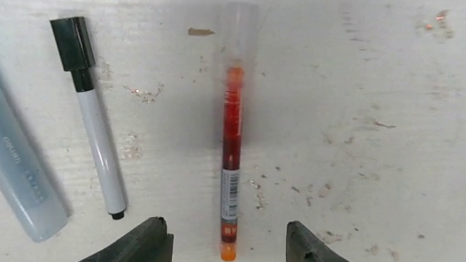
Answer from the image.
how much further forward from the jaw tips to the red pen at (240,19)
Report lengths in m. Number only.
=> 0.104
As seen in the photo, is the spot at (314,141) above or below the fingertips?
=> above
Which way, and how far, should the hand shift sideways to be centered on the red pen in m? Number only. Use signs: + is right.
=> 0.004
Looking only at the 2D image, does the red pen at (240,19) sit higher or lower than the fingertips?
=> higher
